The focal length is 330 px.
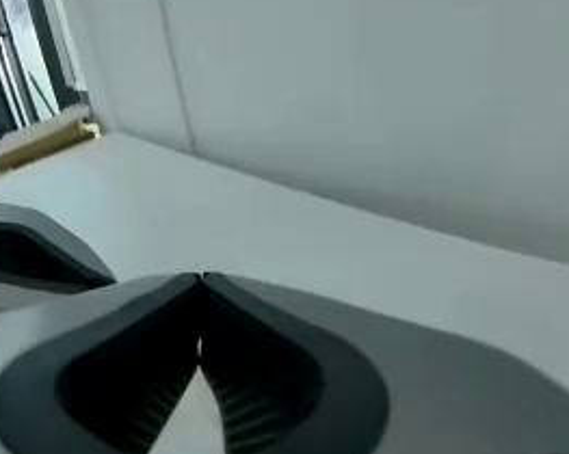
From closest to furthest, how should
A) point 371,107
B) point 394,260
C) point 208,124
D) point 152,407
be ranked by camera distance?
point 152,407 < point 394,260 < point 371,107 < point 208,124

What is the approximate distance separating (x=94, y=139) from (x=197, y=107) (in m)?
0.359

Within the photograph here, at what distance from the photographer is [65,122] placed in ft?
2.312

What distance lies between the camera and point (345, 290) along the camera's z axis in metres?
0.339

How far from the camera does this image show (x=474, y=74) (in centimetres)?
33.4

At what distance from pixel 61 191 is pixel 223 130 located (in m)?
0.333

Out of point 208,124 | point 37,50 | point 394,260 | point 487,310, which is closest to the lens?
point 487,310

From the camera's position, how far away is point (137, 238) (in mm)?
417

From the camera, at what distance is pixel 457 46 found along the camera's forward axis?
32.3 cm

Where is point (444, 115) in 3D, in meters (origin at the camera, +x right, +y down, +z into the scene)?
(0.202, -0.125, 0.381)

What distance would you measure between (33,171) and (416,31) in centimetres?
77.9

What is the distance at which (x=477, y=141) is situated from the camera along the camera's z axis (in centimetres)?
38.2

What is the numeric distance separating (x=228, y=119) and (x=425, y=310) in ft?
1.395

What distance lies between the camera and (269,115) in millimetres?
505

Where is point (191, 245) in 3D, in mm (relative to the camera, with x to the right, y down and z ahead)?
(-113, 26, 404)

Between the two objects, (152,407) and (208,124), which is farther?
(208,124)

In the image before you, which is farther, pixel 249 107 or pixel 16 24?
pixel 16 24

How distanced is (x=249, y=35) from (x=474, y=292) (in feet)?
1.420

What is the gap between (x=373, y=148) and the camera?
455 millimetres

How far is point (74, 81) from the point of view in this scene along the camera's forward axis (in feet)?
4.469

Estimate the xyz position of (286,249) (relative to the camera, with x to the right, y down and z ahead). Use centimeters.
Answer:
(0.3, 2.6, 39.1)

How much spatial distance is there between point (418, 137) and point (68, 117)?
0.843 meters
